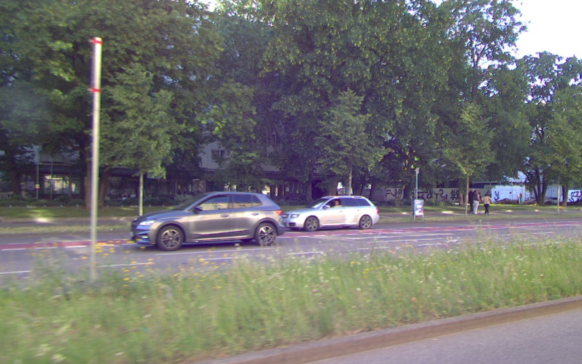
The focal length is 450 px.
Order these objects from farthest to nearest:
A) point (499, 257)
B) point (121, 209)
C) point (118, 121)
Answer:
point (121, 209)
point (118, 121)
point (499, 257)

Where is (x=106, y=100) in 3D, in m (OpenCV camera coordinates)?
(-8.06, -3.43, 20.46)

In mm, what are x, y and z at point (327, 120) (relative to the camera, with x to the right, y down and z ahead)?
(2012, -3234, 24660)

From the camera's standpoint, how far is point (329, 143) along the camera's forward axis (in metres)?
25.0

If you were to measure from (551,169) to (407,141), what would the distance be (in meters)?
11.5

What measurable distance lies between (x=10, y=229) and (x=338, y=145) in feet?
51.4

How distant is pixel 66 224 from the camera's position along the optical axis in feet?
61.0

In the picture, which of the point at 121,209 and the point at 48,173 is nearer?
the point at 121,209

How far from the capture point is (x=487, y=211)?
98.0ft

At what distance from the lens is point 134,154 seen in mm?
19275

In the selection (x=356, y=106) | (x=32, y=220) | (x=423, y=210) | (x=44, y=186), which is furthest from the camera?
(x=44, y=186)

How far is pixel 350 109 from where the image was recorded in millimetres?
24594

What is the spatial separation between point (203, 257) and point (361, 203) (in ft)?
37.6

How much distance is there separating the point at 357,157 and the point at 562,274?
1869cm

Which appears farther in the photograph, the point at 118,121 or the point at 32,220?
the point at 32,220

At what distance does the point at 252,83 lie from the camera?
103 ft

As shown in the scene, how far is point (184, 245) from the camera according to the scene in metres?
11.5

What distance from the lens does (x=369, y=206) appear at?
64.7ft

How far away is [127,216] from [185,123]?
20.2ft

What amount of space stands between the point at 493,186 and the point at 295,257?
6631cm

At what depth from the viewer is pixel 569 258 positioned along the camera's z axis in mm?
7547

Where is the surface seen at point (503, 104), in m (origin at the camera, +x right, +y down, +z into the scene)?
(18.26, -6.41, 37.80)

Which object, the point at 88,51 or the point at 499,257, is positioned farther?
the point at 499,257
